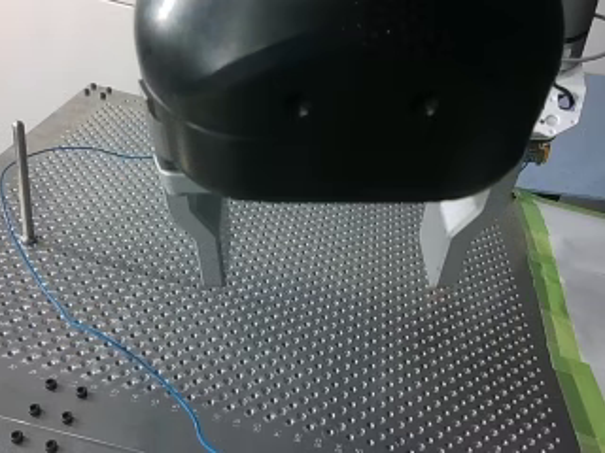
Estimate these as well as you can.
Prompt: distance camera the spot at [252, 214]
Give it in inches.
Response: 33.0in

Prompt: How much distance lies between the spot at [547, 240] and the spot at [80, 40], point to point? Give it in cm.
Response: 122.7cm

